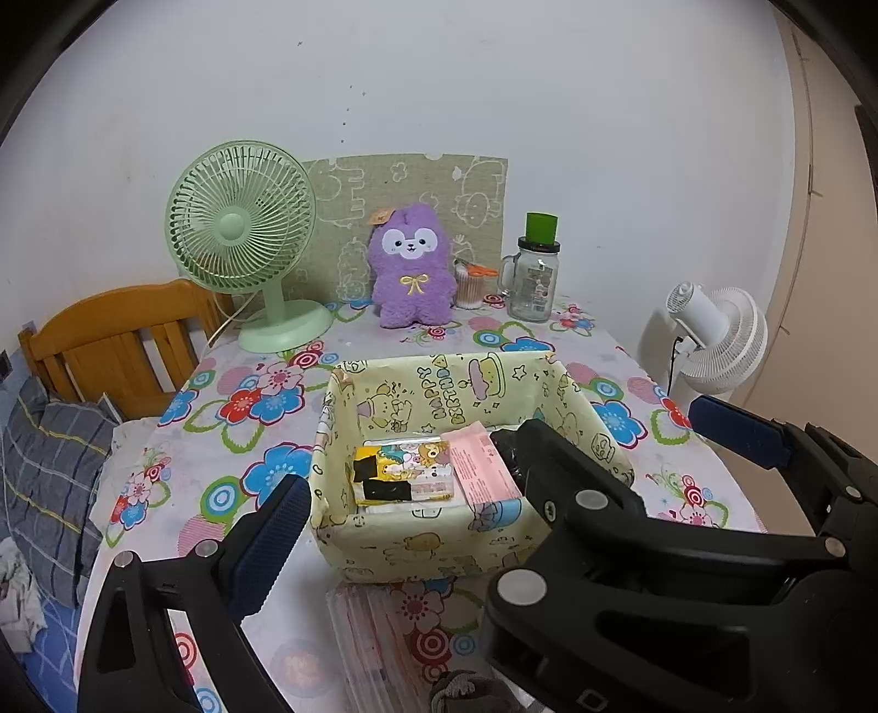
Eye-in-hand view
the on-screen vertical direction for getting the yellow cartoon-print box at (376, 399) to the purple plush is up
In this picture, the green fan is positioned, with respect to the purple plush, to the left.
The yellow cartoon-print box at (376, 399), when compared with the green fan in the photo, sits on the right.
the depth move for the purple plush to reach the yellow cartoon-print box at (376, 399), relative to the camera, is closer
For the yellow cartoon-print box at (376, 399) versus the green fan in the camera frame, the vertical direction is down.
